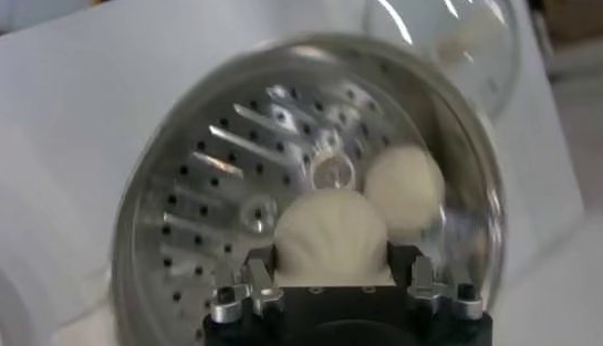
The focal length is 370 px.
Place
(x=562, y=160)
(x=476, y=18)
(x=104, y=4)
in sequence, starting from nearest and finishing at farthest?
(x=104, y=4) → (x=476, y=18) → (x=562, y=160)

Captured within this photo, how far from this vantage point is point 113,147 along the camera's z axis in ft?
1.307

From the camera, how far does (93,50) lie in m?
0.386

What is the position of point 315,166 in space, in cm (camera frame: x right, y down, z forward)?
(1.3, -0.6, 31.4)

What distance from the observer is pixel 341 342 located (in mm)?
131

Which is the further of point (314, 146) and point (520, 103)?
point (520, 103)

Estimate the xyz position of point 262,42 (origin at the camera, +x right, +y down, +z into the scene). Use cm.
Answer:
(-4.7, -15.9, 44.6)

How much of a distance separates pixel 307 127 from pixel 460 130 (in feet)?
0.413

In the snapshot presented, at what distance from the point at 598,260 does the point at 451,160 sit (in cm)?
44.9

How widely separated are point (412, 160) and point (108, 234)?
329mm

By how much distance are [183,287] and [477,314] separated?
214mm

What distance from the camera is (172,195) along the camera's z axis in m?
0.276

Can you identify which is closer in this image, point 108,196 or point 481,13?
point 108,196

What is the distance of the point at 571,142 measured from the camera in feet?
3.039

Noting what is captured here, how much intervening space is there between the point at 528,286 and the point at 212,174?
0.556 meters

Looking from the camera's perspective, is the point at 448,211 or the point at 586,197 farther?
the point at 586,197

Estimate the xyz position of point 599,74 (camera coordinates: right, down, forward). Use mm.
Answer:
(999, -330, 1166)

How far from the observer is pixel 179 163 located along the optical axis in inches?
10.83

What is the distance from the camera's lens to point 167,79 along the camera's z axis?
41.3 cm

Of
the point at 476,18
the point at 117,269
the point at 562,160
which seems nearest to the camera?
the point at 117,269

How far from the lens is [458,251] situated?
33.2 centimetres

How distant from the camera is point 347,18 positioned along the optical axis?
483 millimetres

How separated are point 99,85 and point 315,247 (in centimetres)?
31.0
